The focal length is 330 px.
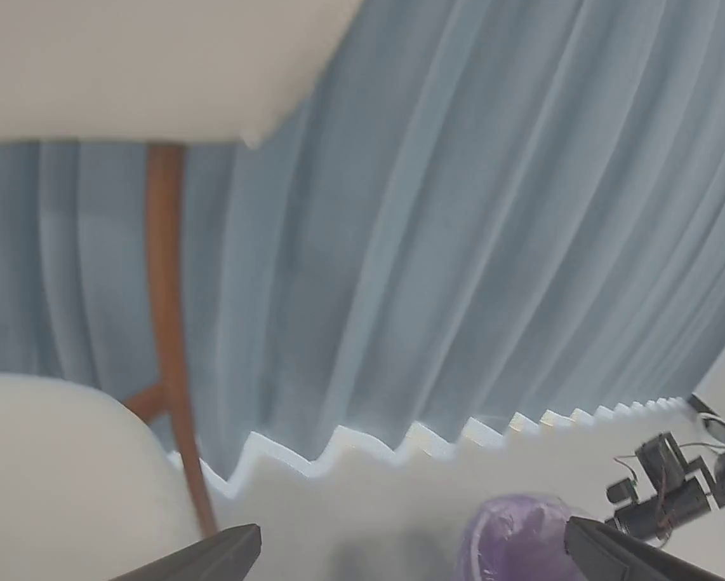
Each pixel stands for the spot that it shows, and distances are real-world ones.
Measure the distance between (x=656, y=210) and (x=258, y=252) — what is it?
95.0 centimetres

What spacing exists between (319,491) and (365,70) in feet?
2.440

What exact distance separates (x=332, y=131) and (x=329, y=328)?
0.977ft

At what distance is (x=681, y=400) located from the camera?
1.460 metres

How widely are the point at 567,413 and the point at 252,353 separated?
1120mm

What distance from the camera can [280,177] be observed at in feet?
1.514

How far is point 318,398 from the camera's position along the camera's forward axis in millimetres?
593

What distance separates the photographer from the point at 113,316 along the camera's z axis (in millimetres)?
385

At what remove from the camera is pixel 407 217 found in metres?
0.573

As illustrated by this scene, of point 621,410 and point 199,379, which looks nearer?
point 199,379

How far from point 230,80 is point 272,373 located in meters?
0.538

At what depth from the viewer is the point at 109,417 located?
20.0cm

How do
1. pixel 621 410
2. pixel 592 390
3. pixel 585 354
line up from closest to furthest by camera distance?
pixel 585 354 < pixel 592 390 < pixel 621 410

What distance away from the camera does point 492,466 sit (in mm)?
767

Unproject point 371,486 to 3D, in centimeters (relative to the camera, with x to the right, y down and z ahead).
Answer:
(1.1, 42.8, 64.5)

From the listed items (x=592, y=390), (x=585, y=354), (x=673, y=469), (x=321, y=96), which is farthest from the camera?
(x=592, y=390)

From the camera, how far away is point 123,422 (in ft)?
0.670

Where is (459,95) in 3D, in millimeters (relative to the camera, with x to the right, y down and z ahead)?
(147, -326, 504)

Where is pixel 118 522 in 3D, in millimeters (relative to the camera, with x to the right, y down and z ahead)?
(-148, 123, 138)

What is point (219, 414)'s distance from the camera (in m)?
0.480

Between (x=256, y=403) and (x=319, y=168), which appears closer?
(x=319, y=168)

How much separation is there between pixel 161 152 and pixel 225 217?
6.68 inches

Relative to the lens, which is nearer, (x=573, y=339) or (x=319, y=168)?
(x=319, y=168)
